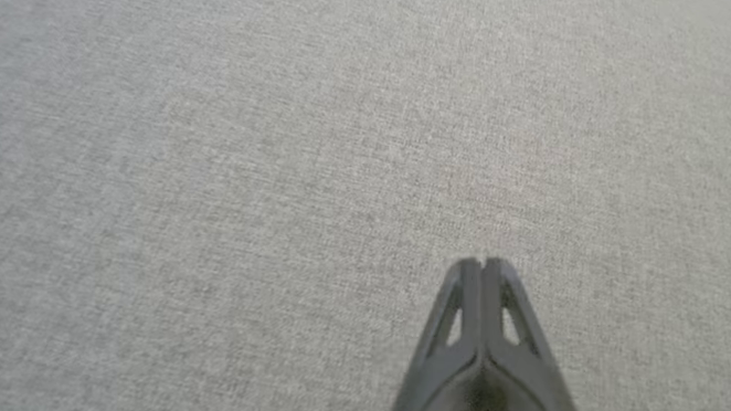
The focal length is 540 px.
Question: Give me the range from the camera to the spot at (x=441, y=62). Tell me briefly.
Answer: In camera coordinates, the spot at (x=441, y=62) has a depth of 231 mm.

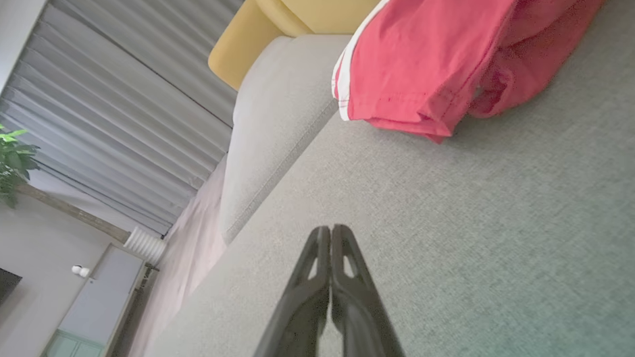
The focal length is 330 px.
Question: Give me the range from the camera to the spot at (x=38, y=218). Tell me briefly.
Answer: In camera coordinates, the spot at (x=38, y=218) has a depth of 3120 mm.

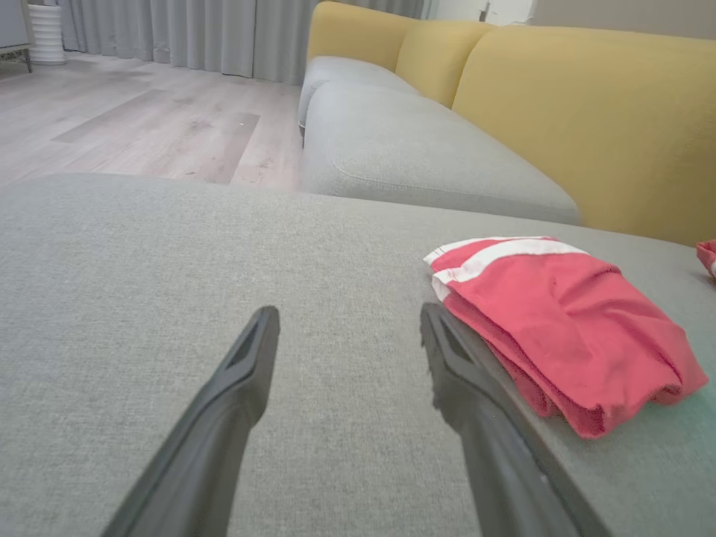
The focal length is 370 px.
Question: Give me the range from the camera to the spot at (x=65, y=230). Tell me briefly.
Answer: In camera coordinates, the spot at (x=65, y=230) has a depth of 300 mm.

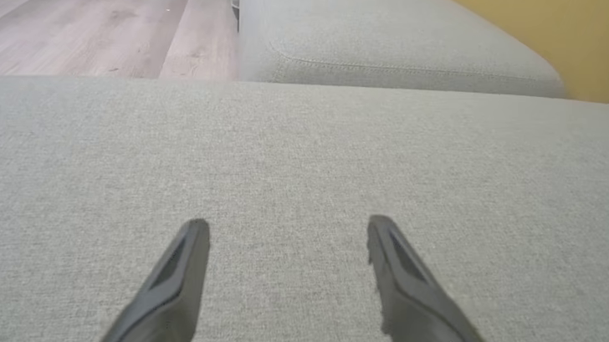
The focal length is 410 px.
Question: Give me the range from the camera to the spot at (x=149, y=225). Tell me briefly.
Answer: In camera coordinates, the spot at (x=149, y=225) has a depth of 234 mm.

